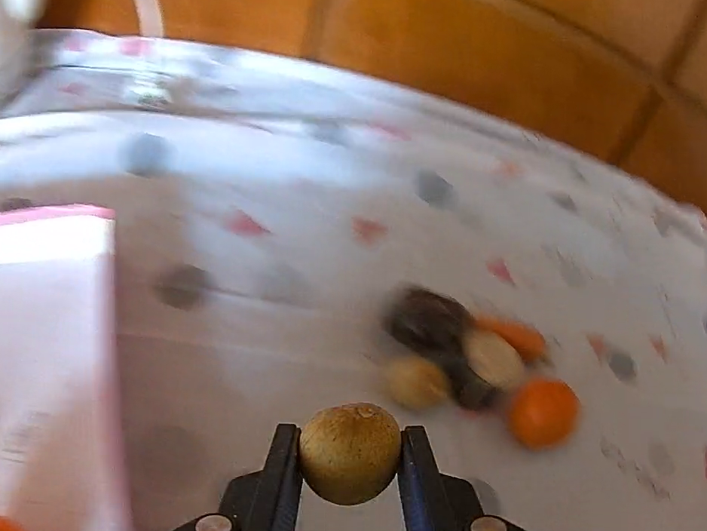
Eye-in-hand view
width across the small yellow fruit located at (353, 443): 2.3 cm
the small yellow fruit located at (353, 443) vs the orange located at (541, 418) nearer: The small yellow fruit
